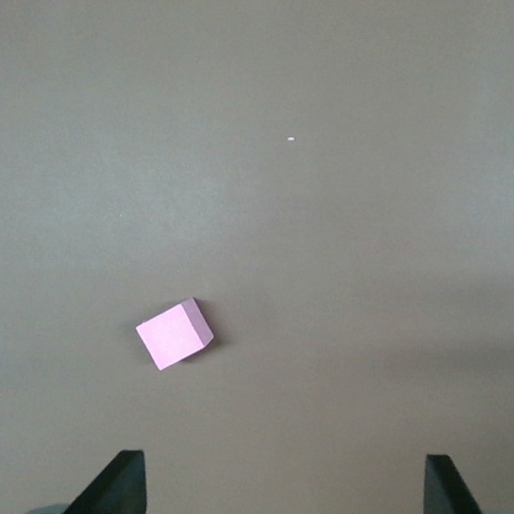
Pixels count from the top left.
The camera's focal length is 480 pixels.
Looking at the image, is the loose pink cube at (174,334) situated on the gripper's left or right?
left
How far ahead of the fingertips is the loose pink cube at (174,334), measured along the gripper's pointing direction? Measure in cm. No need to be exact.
40
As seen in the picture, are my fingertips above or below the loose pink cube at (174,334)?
below
